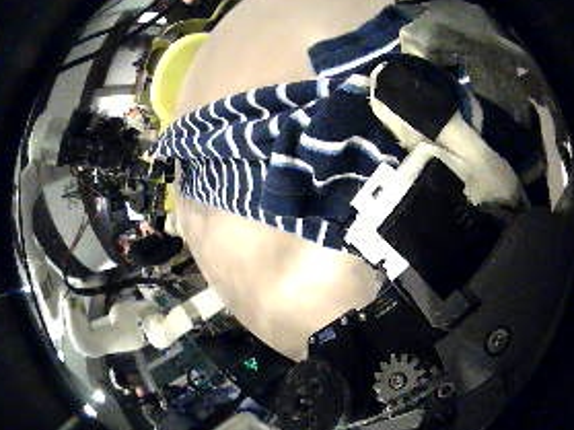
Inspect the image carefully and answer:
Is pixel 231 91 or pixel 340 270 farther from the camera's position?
pixel 231 91

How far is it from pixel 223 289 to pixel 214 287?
0.189 feet

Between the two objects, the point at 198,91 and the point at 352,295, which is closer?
the point at 352,295

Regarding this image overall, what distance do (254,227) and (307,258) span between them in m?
0.102

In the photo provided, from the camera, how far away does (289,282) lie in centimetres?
23.7

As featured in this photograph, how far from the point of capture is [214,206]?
0.314m

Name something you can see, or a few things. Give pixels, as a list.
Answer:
- striped garment (280, 145)

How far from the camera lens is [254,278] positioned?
0.951 feet

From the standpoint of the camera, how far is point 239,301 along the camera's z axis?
1.168 ft

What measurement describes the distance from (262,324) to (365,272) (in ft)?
0.965

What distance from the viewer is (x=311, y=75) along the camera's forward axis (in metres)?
0.143

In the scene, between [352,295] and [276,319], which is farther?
[276,319]

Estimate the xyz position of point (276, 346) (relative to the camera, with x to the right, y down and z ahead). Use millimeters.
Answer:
(-31, 337, 323)

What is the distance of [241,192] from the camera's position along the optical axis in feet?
0.782

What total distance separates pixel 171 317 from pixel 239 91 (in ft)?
2.073

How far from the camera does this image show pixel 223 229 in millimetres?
312

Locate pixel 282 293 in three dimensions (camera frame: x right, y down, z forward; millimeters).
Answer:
(-8, 135, 252)

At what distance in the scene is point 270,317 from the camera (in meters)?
0.296
